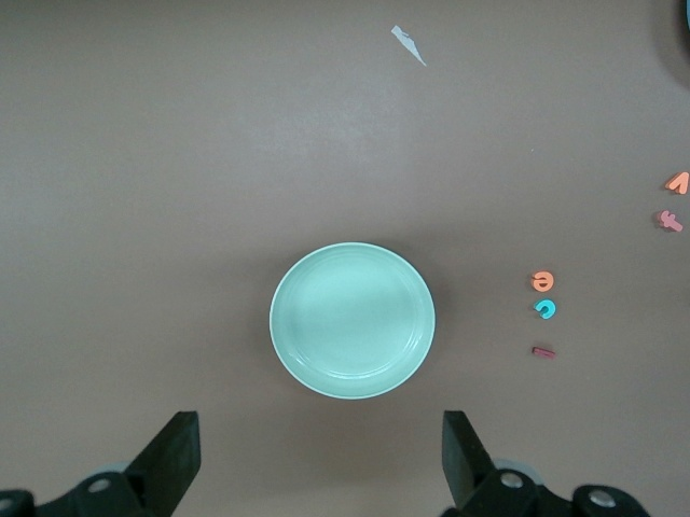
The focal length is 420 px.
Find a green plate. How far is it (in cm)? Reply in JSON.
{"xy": [353, 318], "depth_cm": 52.0}
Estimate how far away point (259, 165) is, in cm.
48.7
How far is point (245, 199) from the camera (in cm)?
49.5
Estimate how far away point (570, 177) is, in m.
0.49
